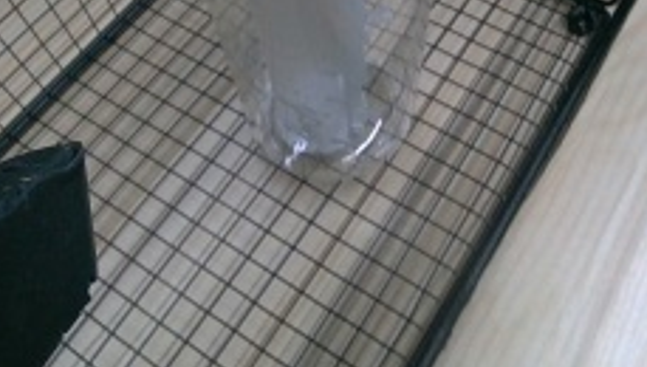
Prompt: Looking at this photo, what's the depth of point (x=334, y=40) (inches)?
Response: 6.7 inches

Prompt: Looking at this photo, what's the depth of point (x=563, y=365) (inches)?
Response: 9.4 inches

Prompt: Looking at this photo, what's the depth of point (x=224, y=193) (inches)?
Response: 10.7 inches

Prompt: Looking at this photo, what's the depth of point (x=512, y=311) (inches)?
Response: 9.8 inches

